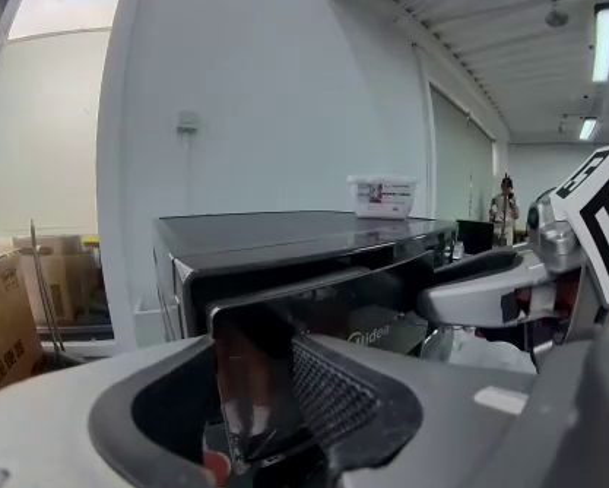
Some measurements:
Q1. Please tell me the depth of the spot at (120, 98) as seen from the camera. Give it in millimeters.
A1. 558 millimeters

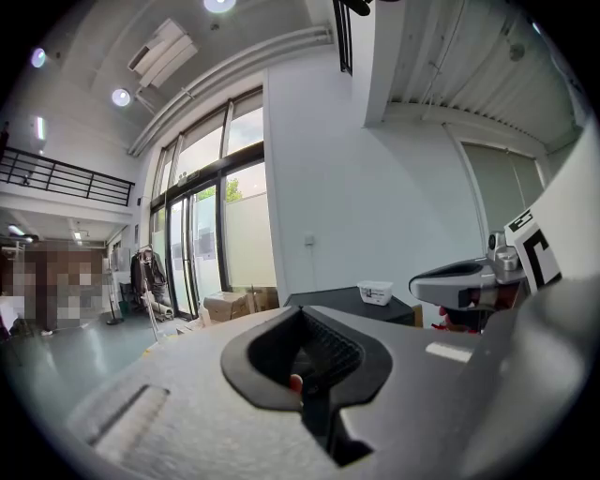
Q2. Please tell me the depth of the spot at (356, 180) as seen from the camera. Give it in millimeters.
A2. 1228 millimeters

